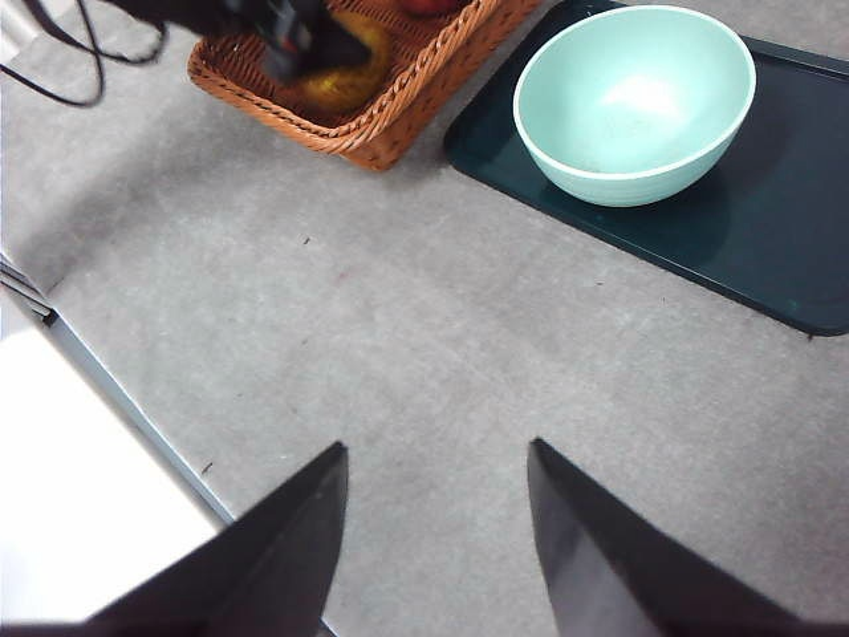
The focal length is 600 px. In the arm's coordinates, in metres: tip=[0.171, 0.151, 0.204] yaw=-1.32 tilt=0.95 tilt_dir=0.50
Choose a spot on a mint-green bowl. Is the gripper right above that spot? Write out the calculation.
Mint-green bowl: pixel (634, 98)
Going straight down, the gripper lands at: (562, 581)
Error right in the picture: about 0.073 m
Error up in the picture: about 0.266 m
Picture right, in the arm's axes = (cos(yaw), sin(yaw)) = (cos(-1.32), sin(-1.32)) = (0.248, -0.969)
Picture up, in the arm's axes = (-sin(yaw), cos(yaw)) = (0.969, 0.248)
Move = error right * picture right + error up * picture up = 0.073 * (0.248, -0.969) + 0.266 * (0.969, 0.248) = (0.276, -0.005) m
New position = tip + move = (0.171, 0.151) + (0.276, -0.005) = (0.447, 0.146) m
Distance to move = sqrt(0.276^2 + (-0.005)^2) = 0.276 m
Lined up (within 0.02 m)? 0.276 >= 0.02, so no
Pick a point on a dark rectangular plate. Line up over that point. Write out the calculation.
Dark rectangular plate: pixel (756, 231)
Going straight down, the gripper lands at: (562, 581)
Error right in the picture: about 0.119 m
Error up in the picture: about 0.166 m
Picture right, in the arm's axes = (cos(yaw), sin(yaw)) = (cos(-1.32), sin(-1.32)) = (0.248, -0.969)
Picture up, in the arm's axes = (-sin(yaw), cos(yaw)) = (0.969, 0.248)
Move = error right * picture right + error up * picture up = 0.119 * (0.248, -0.969) + 0.166 * (0.969, 0.248) = (0.190, -0.074) m
New position = tip + move = (0.171, 0.151) + (0.190, -0.074) = (0.361, 0.077) m
Distance to move = sqrt(0.190^2 + (-0.074)^2) = 0.204 m
Lined up before the move (within 0.02 m)? 0.204 >= 0.02, so no
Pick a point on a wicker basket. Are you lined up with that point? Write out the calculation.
Wicker basket: pixel (438, 52)
Going straight down, the gripper lands at: (562, 581)
Error right in the picture: about -0.035 m
Error up in the picture: about 0.286 m
Picture right, in the arm's axes = (cos(yaw), sin(yaw)) = (cos(-1.32), sin(-1.32)) = (0.248, -0.969)
Picture up, in the arm's axes = (-sin(yaw), cos(yaw)) = (0.969, 0.248)
Move = error right * picture right + error up * picture up = -0.035 * (0.248, -0.969) + 0.286 * (0.969, 0.248) = (0.268, 0.105) m
New position = tip + move = (0.171, 0.151) + (0.268, 0.105) = (0.439, 0.256) m
Distance to move = sqrt(0.268^2 + 0.105^2) = 0.288 m
Lined up (within 0.02 m)? 0.288 >= 0.02, so no
